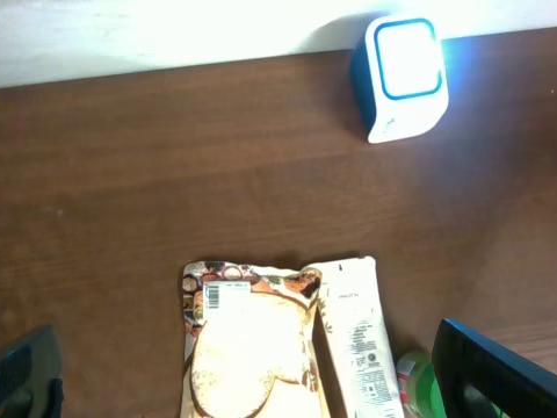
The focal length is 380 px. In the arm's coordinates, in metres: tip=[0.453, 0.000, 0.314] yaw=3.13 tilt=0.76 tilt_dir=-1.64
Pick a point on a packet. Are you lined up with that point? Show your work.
Packet: pixel (252, 377)
Going straight down, the gripper lands at: (231, 330)
Error right in the image ≈ 0.022 m
Error up in the image ≈ -0.045 m
Image right, in the arm's axes = (cos(yaw), sin(yaw)) = (cos(3.13), sin(3.13)) = (-1.000, 0.012)
Image up, in the arm's axes = (-sin(yaw), cos(yaw)) = (-0.012, -1.000)
Move = error right × image right + error up × image up = 0.022 × (-1.000, 0.012) + (-0.045) × (-0.012, -1.000) = (-0.021, 0.045) m
Target = tip + move = (0.453, 0.000) + (-0.021, 0.045) = (0.432, 0.045) m
Distance to move = √((-0.021)² + 0.045²) = 0.050 m
Lined up (within 0.02 m)? 0.050 ≥ 0.02, so no
